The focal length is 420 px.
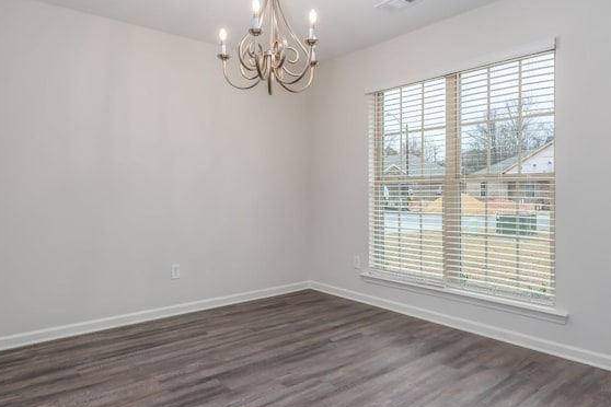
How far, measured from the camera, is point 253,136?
4.34 metres

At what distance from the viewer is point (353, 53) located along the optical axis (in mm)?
4287

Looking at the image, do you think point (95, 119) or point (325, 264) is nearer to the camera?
point (95, 119)

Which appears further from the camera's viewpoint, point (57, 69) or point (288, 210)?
point (288, 210)

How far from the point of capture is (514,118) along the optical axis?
3.06 metres

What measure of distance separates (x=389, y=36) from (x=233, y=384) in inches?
126

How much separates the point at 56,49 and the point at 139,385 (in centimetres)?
256

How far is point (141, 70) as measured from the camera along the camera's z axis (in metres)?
3.59

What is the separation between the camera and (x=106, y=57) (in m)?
3.41

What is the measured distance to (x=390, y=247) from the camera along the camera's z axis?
4.03 m

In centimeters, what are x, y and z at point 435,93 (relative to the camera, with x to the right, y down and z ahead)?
(113, -95, 360)

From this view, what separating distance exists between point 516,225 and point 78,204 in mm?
3363

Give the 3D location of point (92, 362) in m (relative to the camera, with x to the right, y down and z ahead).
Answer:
(-1.40, 1.05, 2.75)

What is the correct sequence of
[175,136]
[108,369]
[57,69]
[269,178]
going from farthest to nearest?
1. [269,178]
2. [175,136]
3. [57,69]
4. [108,369]

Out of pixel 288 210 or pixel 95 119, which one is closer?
pixel 95 119

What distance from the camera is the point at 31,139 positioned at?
3081 mm

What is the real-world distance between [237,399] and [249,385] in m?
0.17

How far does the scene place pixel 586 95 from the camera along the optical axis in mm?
2706

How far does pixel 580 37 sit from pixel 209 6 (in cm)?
263

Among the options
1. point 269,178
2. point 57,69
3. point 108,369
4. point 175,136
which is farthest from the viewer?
point 269,178

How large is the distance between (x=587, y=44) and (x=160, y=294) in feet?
12.4

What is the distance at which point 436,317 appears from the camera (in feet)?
11.7

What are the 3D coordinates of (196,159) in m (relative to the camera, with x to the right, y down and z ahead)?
(-1.03, -0.42, 3.93)
